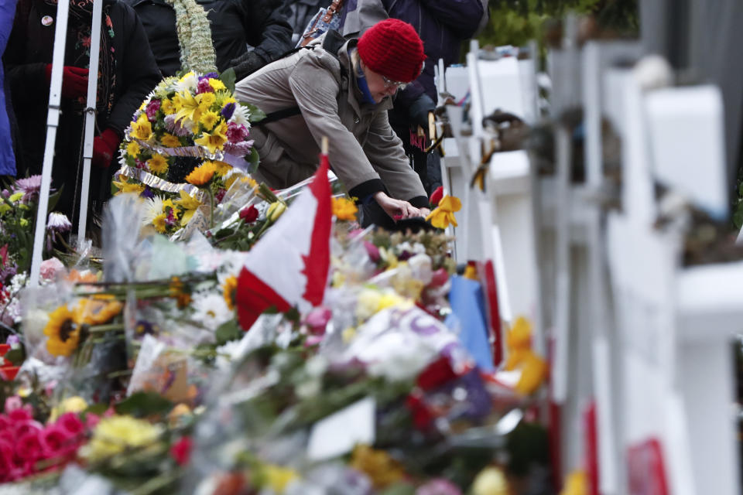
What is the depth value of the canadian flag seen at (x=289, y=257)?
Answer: 339 cm
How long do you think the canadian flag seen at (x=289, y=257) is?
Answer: 43 cm
